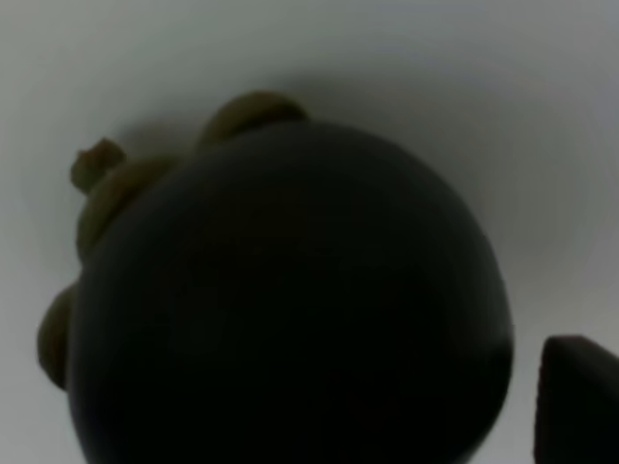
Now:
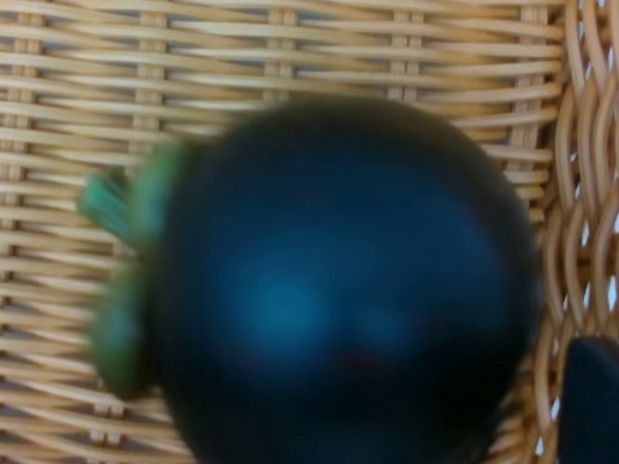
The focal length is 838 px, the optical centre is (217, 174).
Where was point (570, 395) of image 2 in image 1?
on the gripper
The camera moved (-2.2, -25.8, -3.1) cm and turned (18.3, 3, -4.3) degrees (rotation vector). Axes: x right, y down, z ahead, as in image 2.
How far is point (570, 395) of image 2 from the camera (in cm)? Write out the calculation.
Match in image 1: it moves with the camera, so can't triangulate
Depth ≈ 11.6 cm
